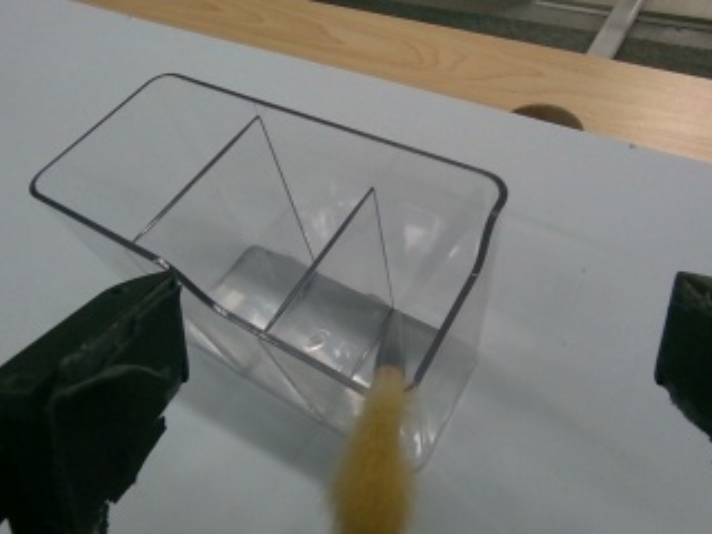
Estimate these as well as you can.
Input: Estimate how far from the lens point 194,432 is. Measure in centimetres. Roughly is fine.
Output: 20
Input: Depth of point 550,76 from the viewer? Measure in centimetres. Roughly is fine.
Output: 32
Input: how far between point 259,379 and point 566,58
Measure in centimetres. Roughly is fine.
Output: 29
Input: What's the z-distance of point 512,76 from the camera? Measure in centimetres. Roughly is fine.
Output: 33
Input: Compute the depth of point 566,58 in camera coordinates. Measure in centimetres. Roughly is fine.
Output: 33
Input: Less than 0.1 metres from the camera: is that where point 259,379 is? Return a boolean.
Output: false
